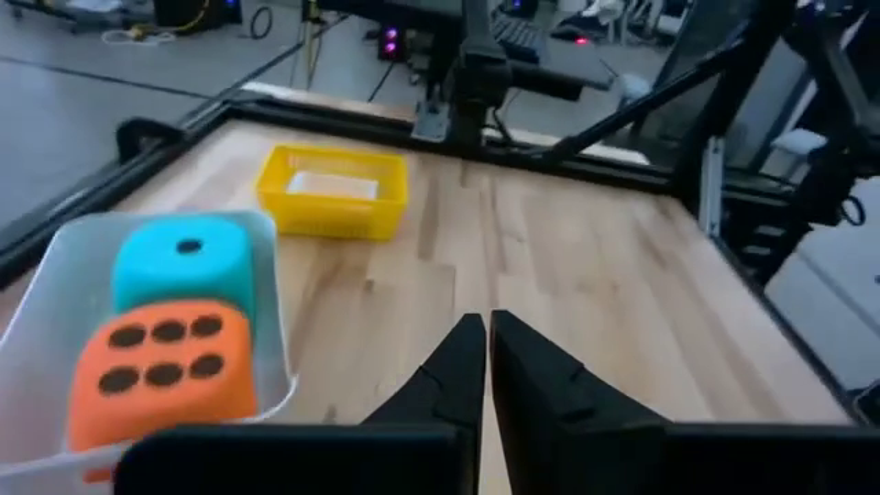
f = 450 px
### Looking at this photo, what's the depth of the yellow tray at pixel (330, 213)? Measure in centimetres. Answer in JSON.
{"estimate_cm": 45.6}

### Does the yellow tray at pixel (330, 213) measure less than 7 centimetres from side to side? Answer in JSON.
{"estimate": false}

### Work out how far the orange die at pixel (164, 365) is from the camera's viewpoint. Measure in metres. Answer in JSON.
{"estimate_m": 0.227}

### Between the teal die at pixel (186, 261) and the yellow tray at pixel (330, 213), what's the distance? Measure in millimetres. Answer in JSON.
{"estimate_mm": 182}

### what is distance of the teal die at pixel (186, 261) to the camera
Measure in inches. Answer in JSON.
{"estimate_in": 11.3}

